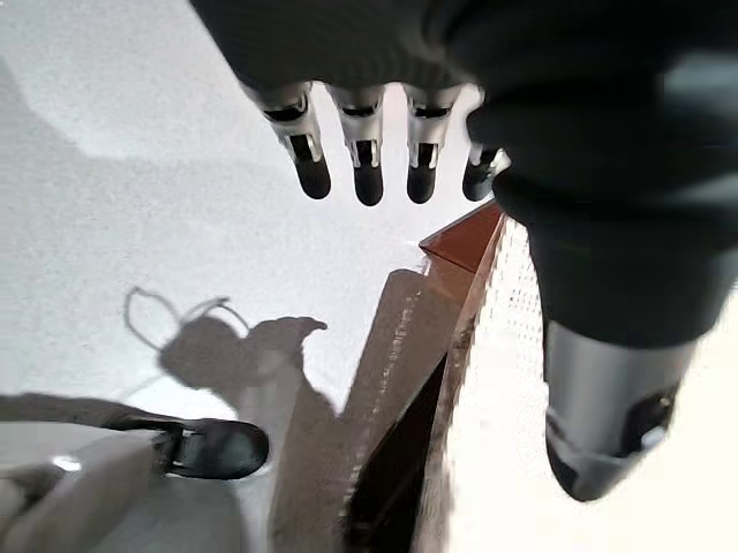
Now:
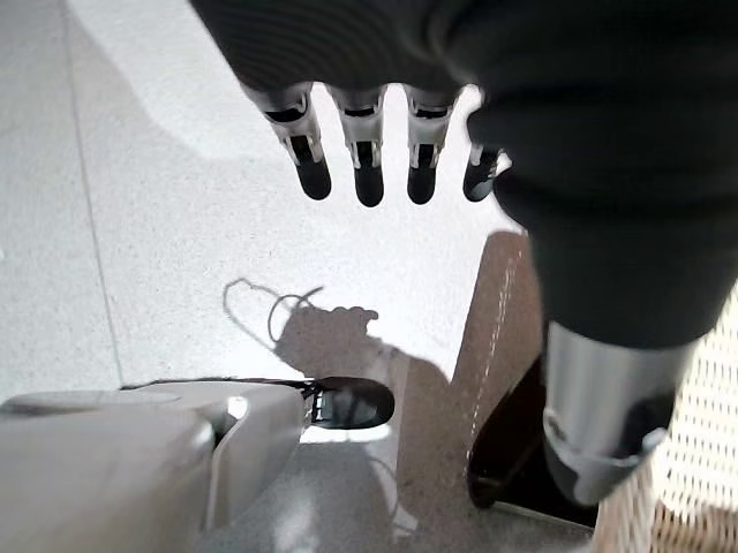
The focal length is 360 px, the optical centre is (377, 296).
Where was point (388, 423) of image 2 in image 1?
[260, 469]
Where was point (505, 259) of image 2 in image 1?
[404, 298]
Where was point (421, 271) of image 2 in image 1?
[318, 304]
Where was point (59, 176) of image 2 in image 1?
out of view
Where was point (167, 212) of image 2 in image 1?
[25, 219]
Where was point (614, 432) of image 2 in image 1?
on the gripper
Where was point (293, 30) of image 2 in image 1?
on the gripper
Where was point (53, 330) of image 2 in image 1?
out of view
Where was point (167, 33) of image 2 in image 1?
[58, 25]
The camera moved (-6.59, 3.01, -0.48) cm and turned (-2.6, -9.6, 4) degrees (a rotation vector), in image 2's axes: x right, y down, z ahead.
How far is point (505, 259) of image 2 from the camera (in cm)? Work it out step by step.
In image 1: (404, 298)
Lens distortion: small
Without the rotation = (404, 298) rotated by (2.6, 9.6, -4) degrees = (466, 277)
Parallax in x = 466 - 505 = -39 px
Pixels from centre = 466 - 377 = 89 px
Depth = (focal length × move right - pixels from centre × move ahead) / parallax = (360 × (-6.59) - 89 × (-0.48)) / (-39) = (-2372.4 - (-42.72)) / (-39) = -2329.68 / (-39) = 59.7 cm
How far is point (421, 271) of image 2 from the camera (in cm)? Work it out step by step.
In image 1: (318, 304)
Lens distortion: small
Without the rotation = (318, 304) rotated by (2.6, 9.6, -4) degrees = (379, 290)
Parallax in x = 379 - 421 = -42 px
Pixels from centre = 379 - 377 = 2 px
Depth = (focal length × move right - pixels from centre × move ahead) / parallax = (360 × (-6.59) - 2 × (-0.48)) / (-42) = (-2372.4 - (-0.96)) / (-42) = -2371.44 / (-42) = 56.5 cm
